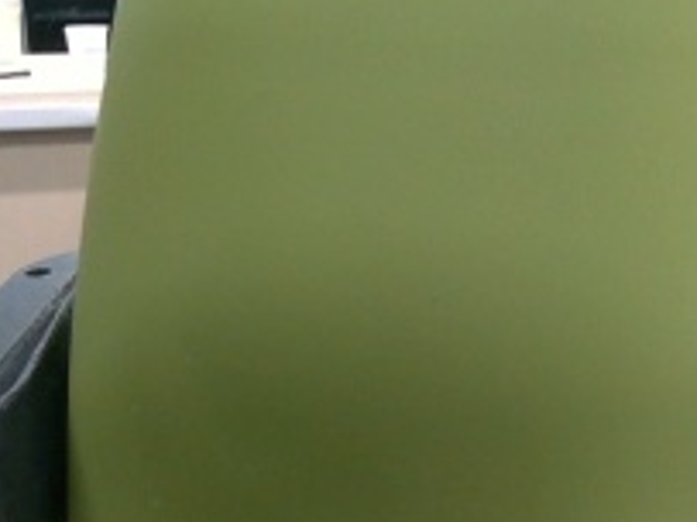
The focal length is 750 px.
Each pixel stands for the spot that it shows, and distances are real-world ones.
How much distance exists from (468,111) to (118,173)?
0.03 m

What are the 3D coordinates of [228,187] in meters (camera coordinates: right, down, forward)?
(-0.010, -0.006, 0.061)

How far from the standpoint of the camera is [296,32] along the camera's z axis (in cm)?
6.0

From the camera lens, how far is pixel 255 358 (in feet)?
0.20

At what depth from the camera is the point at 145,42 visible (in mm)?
62

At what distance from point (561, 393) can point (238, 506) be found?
29 mm

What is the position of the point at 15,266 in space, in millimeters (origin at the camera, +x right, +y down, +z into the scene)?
(-615, 10, 1342)

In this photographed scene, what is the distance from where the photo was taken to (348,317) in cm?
6.1

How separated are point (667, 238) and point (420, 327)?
0.02m

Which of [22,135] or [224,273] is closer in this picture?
[224,273]

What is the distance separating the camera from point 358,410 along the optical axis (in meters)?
0.06

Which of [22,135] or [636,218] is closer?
[636,218]

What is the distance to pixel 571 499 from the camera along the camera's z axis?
64 mm

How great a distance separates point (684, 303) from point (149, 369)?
0.05 m

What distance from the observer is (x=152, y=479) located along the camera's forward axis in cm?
6.6

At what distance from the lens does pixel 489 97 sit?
0.199 ft

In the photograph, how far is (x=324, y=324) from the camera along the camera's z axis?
0.201ft

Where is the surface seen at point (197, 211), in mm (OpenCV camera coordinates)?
(-13, -4, 62)

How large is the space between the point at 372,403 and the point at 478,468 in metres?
0.01

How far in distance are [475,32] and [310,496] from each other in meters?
0.04
